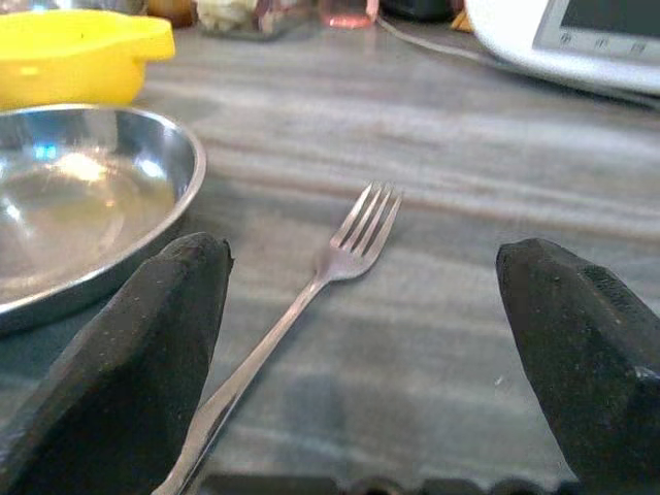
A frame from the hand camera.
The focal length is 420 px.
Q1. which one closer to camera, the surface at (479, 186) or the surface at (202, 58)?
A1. surface at (479, 186)

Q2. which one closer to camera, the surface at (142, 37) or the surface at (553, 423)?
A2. surface at (553, 423)

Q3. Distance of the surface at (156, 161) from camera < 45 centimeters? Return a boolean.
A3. True

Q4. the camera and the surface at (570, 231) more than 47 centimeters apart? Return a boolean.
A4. False

